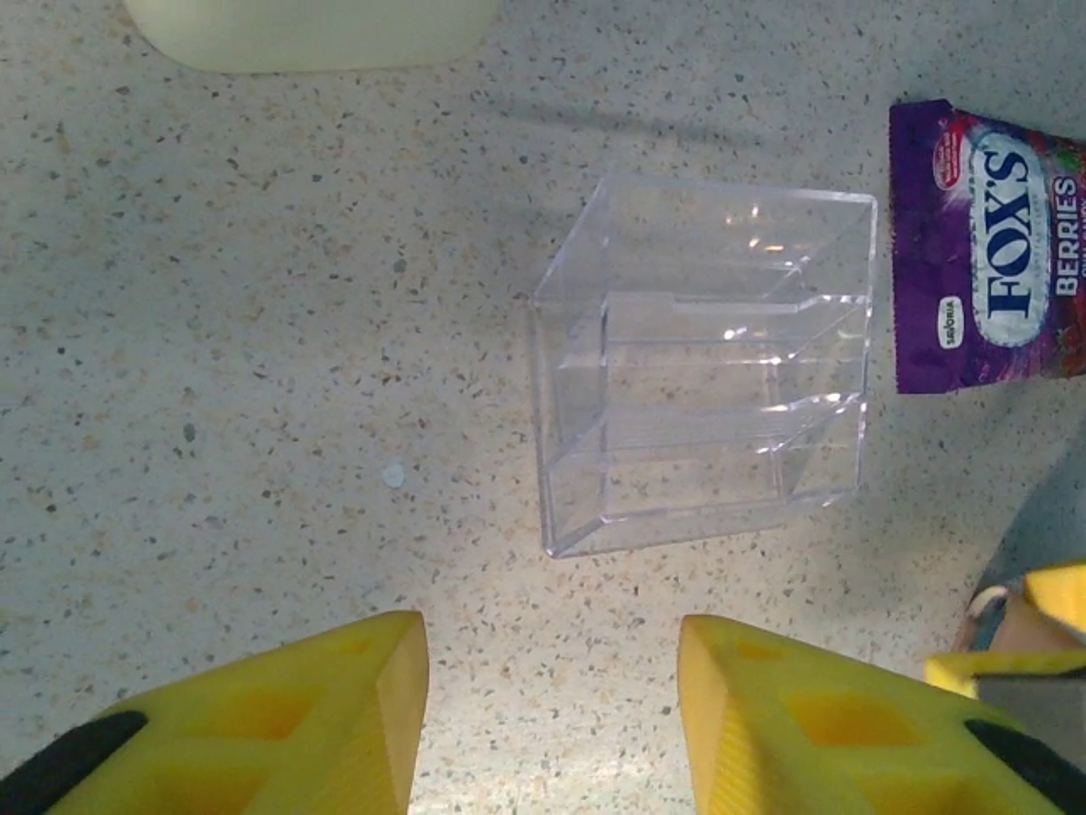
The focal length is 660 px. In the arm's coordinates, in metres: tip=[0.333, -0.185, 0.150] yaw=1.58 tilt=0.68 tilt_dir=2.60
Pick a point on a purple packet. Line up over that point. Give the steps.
Purple packet: pixel (986, 191)
Where the gripper would land: (394, 544)
Gap right in the picture ≈ 0.251 m
Gap up in the picture ≈ 0.149 m
Picture right, in the arm's axes = (cos(yaw), sin(yaw)) = (cos(1.58), sin(1.58)) = (-0.009, 1.000)
Picture up, in the arm's axes = (-sin(yaw), cos(yaw)) = (-1.000, -0.009)
Move = gap right * picture right + gap up * picture up = 0.251 * (-0.009, 1.000) + 0.149 * (-1.000, -0.009) = (-0.151, 0.250) m
New position = tip + move = (0.333, -0.185) + (-0.151, 0.250) = (0.182, 0.065) m
Length of the move = sqrt((-0.151)^2 + 0.250^2) = 0.292 m
Lined up before the move (within 0.02 m)? 0.292 >= 0.02, so no
